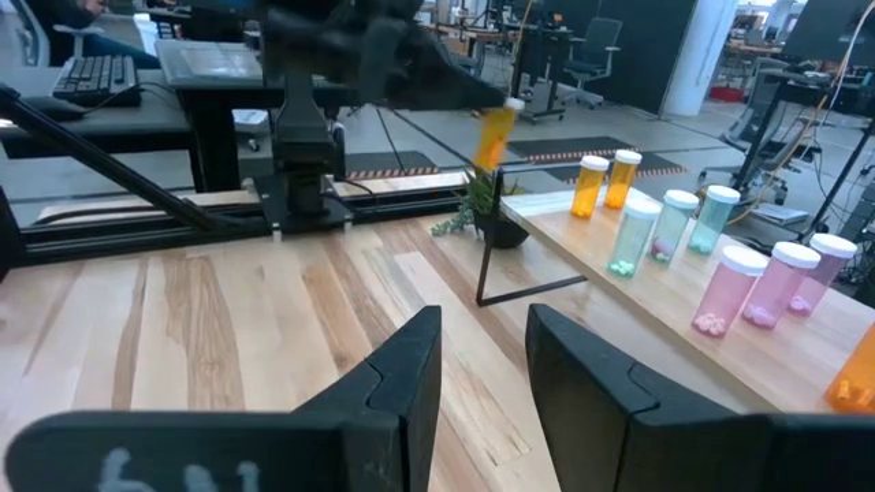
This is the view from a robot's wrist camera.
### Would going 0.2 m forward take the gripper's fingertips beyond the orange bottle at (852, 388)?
yes

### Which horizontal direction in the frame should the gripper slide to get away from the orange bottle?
left

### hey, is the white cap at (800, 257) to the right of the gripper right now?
yes

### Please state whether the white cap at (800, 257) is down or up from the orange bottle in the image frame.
up

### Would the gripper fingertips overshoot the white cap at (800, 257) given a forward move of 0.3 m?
yes

